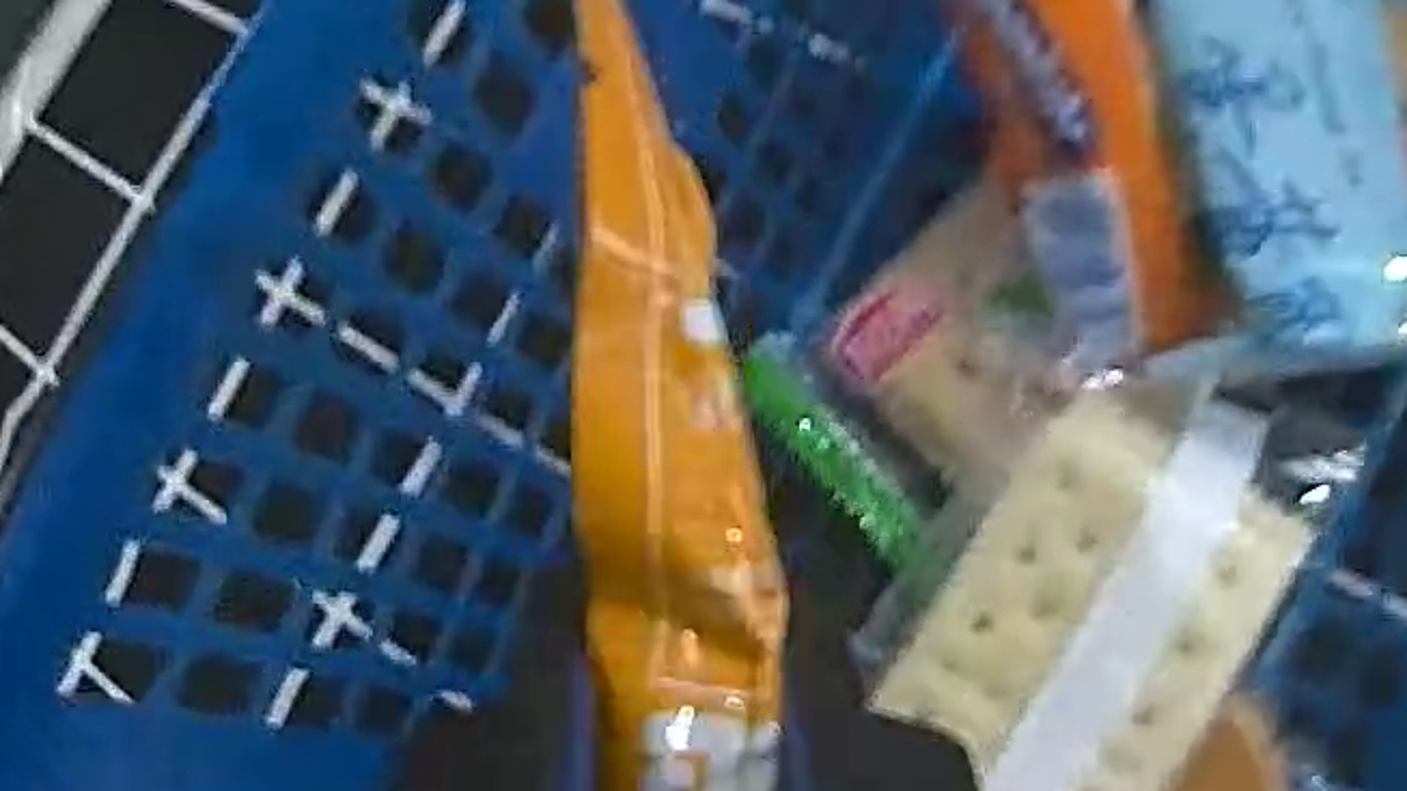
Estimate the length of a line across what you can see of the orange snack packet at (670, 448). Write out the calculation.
Actual size ~ 1.5 cm
Endpoints: (570, 453), (756, 445)
Size in pixels = sqrt((756 - 570)**2 + (453 - 445)**2) = 186 px
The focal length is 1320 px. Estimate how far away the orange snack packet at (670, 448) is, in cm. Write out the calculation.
Depth = focal length * actual size / size in pixels = 1320 * 1.5 / 186 = 10.6 cm
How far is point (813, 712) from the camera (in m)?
0.098
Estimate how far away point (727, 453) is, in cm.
10.6
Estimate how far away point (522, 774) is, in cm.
8.8
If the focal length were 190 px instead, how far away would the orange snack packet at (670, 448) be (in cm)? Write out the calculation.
Depth = focal length * actual size / size in pixels = 190 * 1.5 / 186 = 1.5 cm
